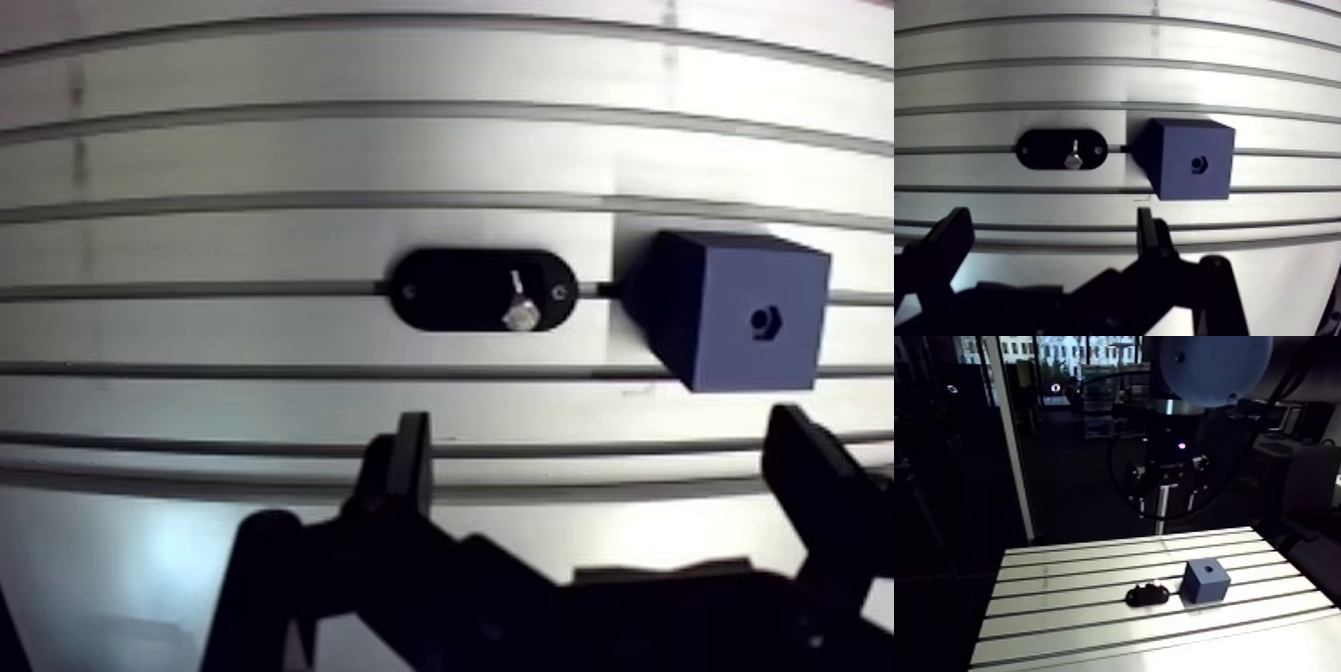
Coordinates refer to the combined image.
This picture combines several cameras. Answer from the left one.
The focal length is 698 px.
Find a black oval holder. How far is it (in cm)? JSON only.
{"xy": [438, 290], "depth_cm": 37.3}
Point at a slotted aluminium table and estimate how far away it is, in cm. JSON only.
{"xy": [259, 162], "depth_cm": 36.2}
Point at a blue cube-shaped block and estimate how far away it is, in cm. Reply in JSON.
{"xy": [714, 345], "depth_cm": 33.5}
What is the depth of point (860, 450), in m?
0.44
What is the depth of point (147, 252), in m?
0.37
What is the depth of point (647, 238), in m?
0.39
